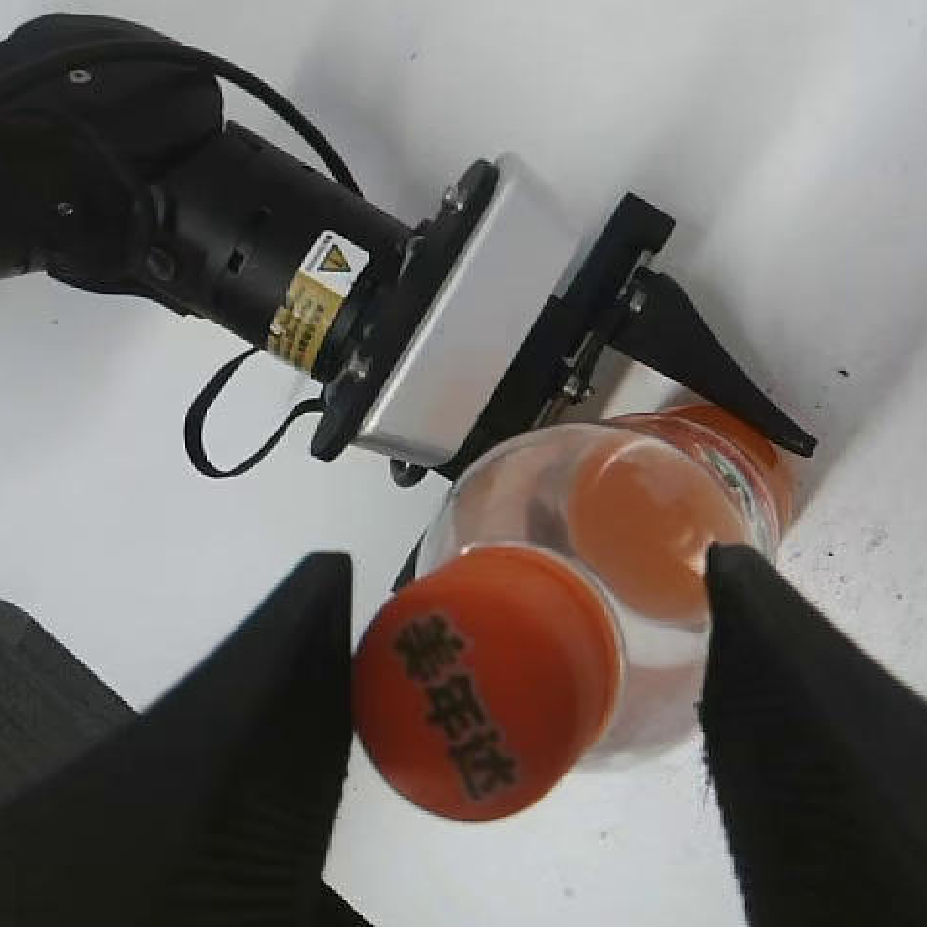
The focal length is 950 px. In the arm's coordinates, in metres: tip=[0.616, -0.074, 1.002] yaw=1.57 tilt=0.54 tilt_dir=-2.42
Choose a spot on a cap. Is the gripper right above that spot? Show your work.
Cap: at (483, 680)
Spot straight below the gripper: (531, 625)
Offset right in the picture ≈ 0.001 m
Offset up in the picture ≈ -0.002 m
Picture right, in the arm's axes = (cos(yaw), sin(yaw)) = (cos(1.57), sin(1.57)) = (0.001, 1.000)
Picture up, in the arm's axes = (-sin(yaw), cos(yaw)) = (-1.000, 0.001)
Move = offset right * picture right + offset up * picture up = 0.001 * (0.001, 1.000) + (-0.002) * (-1.000, 0.001) = (0.002, 0.001) m
New position = tip + move = (0.616, -0.074) + (0.002, 0.001) = (0.618, -0.073) m
Distance to move = sqrt(0.002^2 + 0.001^2) = 0.002 m
Lined up (within 0.02 m)? 0.002 < 0.02, so yes
